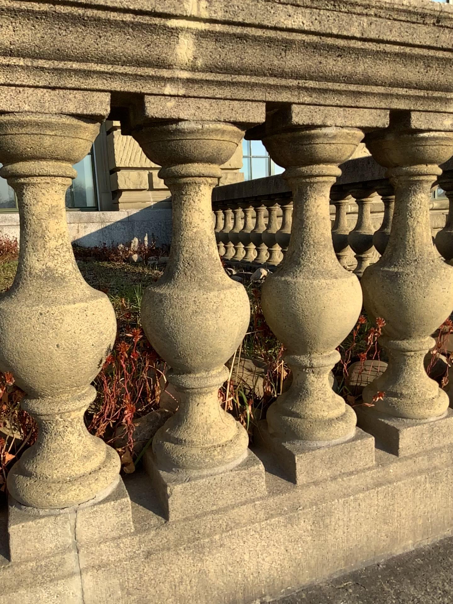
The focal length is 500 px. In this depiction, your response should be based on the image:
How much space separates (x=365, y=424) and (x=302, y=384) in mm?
217

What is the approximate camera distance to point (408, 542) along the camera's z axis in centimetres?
108

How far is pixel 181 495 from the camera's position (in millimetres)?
881

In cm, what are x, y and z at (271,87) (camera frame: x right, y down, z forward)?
(7, -34, 81)

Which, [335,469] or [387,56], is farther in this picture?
[335,469]

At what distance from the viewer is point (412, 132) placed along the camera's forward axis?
0.98 metres

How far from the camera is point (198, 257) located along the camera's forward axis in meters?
0.88

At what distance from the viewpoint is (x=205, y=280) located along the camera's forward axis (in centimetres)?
87

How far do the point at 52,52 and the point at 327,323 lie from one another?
642 mm

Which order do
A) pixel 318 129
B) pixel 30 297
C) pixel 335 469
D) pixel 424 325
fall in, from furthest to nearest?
pixel 424 325
pixel 335 469
pixel 318 129
pixel 30 297

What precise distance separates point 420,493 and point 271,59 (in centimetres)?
91

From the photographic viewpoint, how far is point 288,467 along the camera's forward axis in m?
1.02

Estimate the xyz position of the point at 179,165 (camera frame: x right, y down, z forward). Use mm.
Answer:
(-77, -218, 839)

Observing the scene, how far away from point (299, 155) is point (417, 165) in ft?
0.92

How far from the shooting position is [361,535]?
1.02 m

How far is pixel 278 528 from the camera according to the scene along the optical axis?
94 cm

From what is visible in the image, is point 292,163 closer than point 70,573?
No

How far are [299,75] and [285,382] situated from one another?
61 cm

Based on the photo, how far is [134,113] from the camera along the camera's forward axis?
0.79m

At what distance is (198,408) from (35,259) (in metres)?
0.39

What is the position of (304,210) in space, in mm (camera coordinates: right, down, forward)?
(153, -165, 971)

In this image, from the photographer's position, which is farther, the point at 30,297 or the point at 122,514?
the point at 122,514

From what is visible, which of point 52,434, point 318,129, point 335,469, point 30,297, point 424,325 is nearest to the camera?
point 30,297
